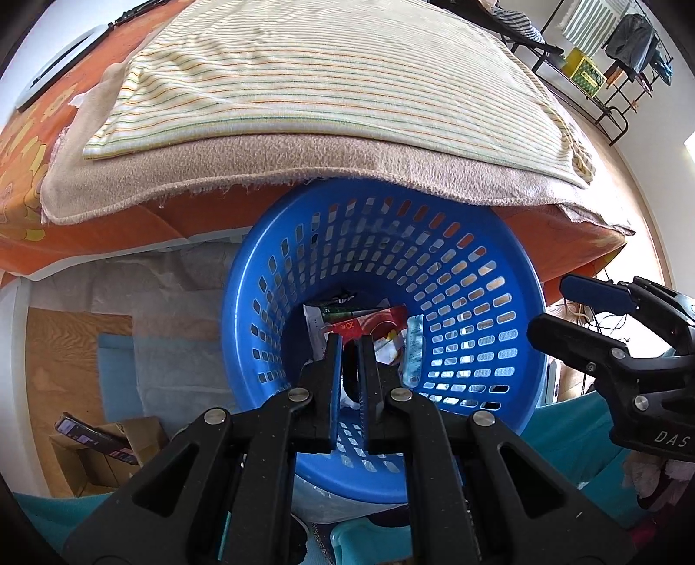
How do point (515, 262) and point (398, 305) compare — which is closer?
point (515, 262)

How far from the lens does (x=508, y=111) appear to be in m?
0.186

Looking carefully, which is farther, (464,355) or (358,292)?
(358,292)

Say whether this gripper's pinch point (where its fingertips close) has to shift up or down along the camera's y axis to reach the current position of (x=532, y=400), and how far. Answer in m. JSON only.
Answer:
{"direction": "down", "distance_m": 0.062}

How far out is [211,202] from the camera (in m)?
0.190

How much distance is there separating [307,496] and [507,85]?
608 mm

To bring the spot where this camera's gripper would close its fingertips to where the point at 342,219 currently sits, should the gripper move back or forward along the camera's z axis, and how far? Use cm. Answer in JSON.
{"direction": "forward", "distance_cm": 11.2}

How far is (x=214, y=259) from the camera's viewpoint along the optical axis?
39.2 cm

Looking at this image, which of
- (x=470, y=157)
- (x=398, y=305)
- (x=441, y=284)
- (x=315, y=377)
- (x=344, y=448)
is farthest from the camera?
(x=398, y=305)

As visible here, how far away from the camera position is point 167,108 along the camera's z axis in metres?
0.109

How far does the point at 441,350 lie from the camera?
1.060 ft

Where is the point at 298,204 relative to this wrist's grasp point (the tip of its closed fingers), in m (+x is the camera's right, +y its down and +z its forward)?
(-0.034, -0.082, 0.046)

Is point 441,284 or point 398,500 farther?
point 441,284

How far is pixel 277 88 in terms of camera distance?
0.131 meters

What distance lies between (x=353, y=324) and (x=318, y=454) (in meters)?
0.194

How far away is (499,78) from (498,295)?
0.259 m

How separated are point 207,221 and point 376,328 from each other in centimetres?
23.6

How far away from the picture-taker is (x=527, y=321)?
195 mm

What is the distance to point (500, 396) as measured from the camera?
187 mm

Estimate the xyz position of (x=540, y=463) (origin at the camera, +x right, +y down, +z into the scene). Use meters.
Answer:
(0.048, 0.047, 0.041)

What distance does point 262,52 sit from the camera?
0.139 meters

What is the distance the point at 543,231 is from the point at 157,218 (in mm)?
391

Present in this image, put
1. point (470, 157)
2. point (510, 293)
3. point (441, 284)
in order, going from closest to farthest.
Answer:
point (470, 157), point (510, 293), point (441, 284)

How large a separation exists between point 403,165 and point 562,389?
2.207ft

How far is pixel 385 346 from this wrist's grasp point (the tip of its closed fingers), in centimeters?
20.2

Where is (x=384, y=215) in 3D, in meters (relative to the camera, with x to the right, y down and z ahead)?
(0.035, -0.056, 0.253)

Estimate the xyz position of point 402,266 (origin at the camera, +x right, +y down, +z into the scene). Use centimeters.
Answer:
(6.9, -1.0, 33.3)
